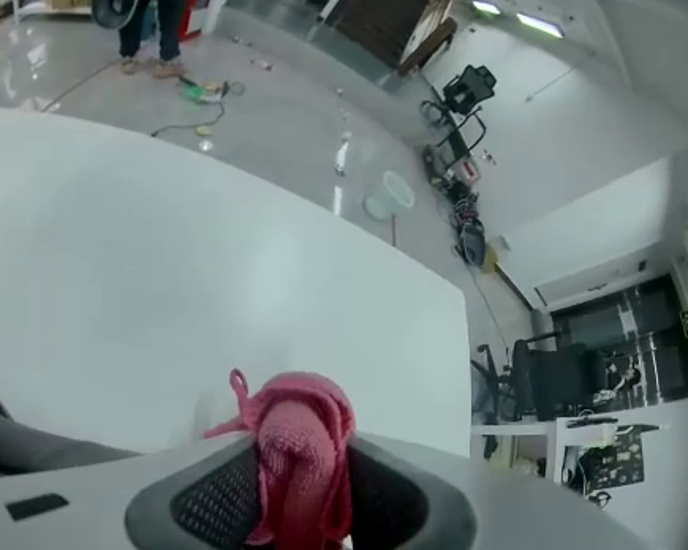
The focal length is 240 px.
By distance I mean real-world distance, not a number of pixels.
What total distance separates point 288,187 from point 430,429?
1.383 meters

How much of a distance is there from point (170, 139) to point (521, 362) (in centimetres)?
261.5

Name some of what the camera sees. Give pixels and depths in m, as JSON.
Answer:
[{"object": "pink cloth", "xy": [302, 444], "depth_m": 0.064}]

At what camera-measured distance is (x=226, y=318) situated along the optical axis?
177mm

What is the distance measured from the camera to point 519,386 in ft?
4.870

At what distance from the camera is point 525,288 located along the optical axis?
332.3 centimetres

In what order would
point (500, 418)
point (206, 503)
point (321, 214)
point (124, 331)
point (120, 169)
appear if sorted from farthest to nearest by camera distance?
point (500, 418) → point (321, 214) → point (120, 169) → point (124, 331) → point (206, 503)

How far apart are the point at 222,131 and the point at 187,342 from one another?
5.058ft

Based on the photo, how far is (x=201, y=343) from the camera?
0.514 ft

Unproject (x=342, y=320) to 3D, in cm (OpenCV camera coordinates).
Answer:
(-0.1, 4.6, 24.5)

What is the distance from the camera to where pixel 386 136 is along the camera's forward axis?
2542 mm

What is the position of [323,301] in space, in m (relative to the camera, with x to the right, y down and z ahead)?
(-0.020, 0.026, 0.240)

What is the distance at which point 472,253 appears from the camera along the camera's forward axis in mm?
2524

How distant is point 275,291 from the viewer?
21.3 cm

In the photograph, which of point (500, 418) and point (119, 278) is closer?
point (119, 278)

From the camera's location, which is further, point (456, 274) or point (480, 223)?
point (480, 223)

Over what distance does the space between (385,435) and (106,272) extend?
30.3cm

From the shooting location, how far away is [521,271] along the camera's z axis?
3011 mm
